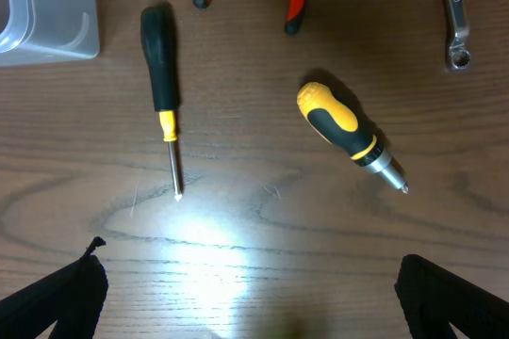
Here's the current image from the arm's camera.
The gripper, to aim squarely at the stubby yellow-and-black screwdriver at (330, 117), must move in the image up.
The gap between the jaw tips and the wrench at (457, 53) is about 238 millimeters.
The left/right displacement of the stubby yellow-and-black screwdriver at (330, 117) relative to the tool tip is 57 millimeters right.
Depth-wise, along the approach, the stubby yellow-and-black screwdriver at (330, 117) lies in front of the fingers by 140 millimeters.
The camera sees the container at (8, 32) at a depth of 150 millimeters.
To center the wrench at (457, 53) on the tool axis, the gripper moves 155 millimeters right and 56 millimeters up.
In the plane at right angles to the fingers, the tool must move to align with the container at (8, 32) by 119 millimeters left and 70 millimeters up.
